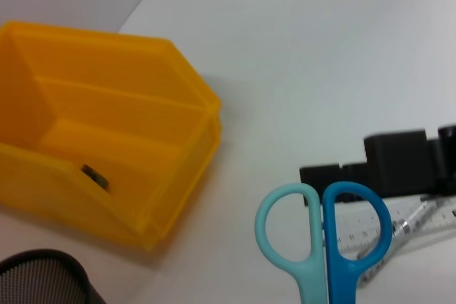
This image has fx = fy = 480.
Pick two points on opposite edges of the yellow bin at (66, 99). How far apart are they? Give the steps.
True size ~ 16.4 cm
Opposite edges: (79, 228), (102, 33)
Size in pixels = sqrt((102 - 79)**2 + (228 - 33)**2) = 196 px
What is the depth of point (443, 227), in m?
0.356
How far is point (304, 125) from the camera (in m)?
0.456
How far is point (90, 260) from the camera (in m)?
0.400
